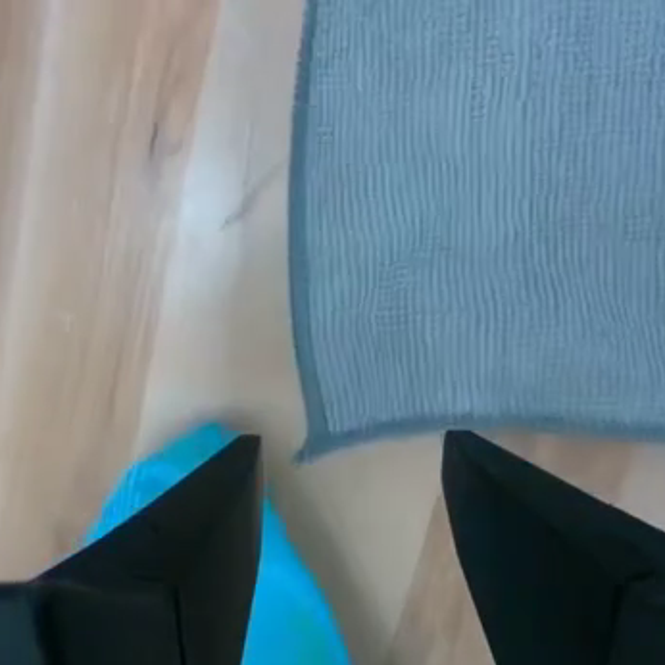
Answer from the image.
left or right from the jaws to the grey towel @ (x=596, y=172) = Right
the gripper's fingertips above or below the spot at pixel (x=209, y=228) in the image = Below
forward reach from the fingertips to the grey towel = 6.2 centimeters
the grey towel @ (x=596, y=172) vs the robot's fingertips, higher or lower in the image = Higher
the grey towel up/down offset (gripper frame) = Up: 4.5 centimeters
